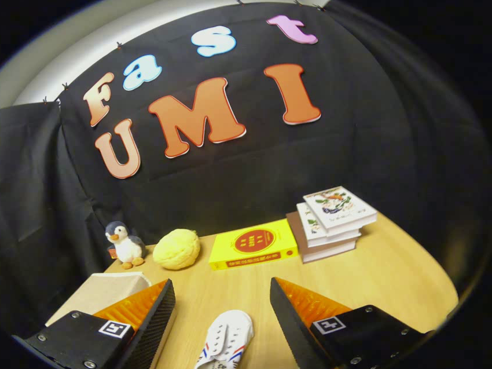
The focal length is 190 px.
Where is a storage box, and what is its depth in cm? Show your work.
Position in the image: (261, 244)
Edge pixels: (210, 255), (293, 236)
Apparent size = √((293 − 210)² + (255 − 236)²) = 85 px
True size ≈ 27.7 cm
Distance from the camera = focal length × true size / apparent size = 190 × 27.7 / 85 = 61.9 cm
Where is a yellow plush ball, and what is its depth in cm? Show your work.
Position in the image: (176, 248)
Edge pixels: (153, 249), (199, 249)
Apparent size = 199 − 153 = 46 px
True size ≈ 16.0 cm
Distance from the camera = focal length × true size / apparent size = 190 × 16.0 / 46 = 66.1 cm
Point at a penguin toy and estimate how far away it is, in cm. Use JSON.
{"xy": [130, 248], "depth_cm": 72.5}
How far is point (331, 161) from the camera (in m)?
0.680
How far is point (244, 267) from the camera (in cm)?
54.9
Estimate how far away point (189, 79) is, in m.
0.660
